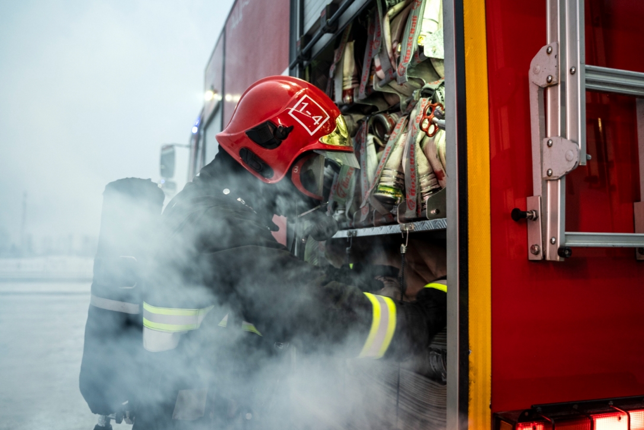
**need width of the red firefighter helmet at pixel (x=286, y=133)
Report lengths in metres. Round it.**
0.26 metres

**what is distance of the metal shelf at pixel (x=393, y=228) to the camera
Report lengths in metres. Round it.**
1.34 metres

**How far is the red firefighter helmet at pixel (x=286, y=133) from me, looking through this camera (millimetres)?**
1272 millimetres

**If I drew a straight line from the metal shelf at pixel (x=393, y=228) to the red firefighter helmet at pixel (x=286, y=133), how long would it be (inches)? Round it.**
14 inches

